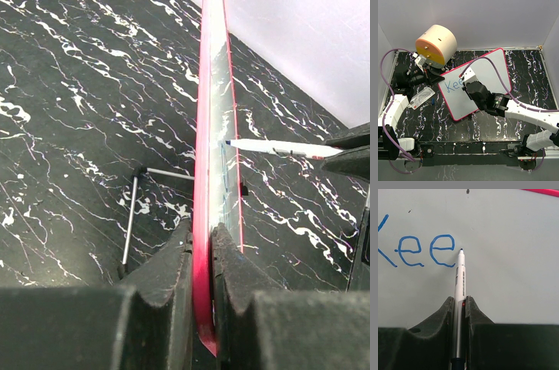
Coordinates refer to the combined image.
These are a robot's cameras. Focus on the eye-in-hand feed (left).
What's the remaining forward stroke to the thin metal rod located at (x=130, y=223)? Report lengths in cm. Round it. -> 15
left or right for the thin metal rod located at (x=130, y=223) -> left
